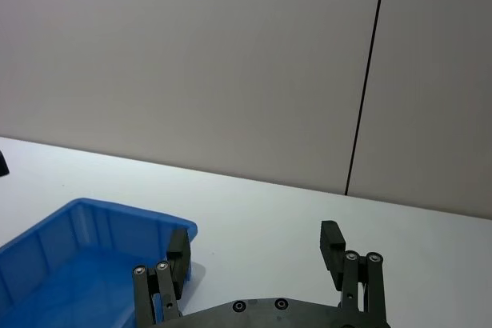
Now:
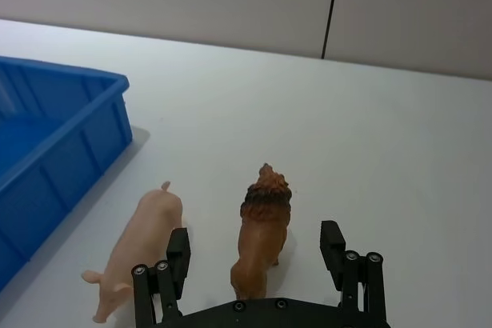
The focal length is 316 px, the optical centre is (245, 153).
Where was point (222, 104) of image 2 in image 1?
[265, 239]
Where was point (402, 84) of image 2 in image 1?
[420, 222]
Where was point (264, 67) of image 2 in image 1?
[297, 202]
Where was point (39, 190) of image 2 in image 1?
out of view
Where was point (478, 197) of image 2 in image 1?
out of view
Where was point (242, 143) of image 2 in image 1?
[288, 281]
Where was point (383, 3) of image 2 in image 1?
[396, 154]
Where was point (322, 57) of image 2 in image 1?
[346, 193]
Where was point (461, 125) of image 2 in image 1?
[481, 266]
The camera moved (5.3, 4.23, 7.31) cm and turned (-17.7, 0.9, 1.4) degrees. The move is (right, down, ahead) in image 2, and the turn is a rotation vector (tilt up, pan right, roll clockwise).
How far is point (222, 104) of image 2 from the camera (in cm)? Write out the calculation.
Same point in image 1: (265, 239)
Lens distortion: small
Without the rotation = (265, 239) rotated by (17.7, -0.9, -1.4) degrees = (260, 139)
Disparity in x = 260 − 222 = 38 px
Pixels from centre = 260 − 245 = 15 px
Depth = (focal length × move right − pixels from centre × move ahead) ÷ disparity = (316 × 5.3 − 15 × 7.31) ÷ 38 = (1674.8 − 109.65) ÷ 38 = 1565.15 ÷ 38 = 41.2 cm
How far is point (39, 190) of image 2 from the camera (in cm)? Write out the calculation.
Same point in image 1: out of view, so can't triangulate
Depth by eye ≈ 22.7 cm
